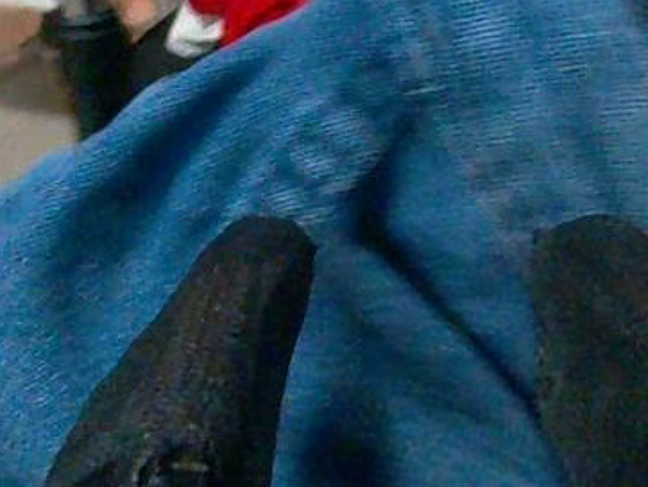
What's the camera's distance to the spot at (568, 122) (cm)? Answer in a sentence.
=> From the viewpoint of this photo, the spot at (568, 122) is 10.5 cm away.
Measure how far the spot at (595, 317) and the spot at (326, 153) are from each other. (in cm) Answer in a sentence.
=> In the real scene, the spot at (595, 317) and the spot at (326, 153) are separated by 5.5 cm, point to point.
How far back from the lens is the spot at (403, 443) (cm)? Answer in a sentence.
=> From where the picture was taken, the spot at (403, 443) is about 12.5 cm away.
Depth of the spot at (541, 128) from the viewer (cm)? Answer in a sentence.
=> Measured from the camera, the spot at (541, 128) is 10.7 cm away.
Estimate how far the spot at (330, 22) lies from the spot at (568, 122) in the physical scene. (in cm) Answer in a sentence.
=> The vector from the spot at (568, 122) to the spot at (330, 22) has a length of 4.2 cm.
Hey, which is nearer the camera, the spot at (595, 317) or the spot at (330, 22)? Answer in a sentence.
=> Comparing the spot at (595, 317) with the spot at (330, 22), the nearer to the camera is the spot at (595, 317).
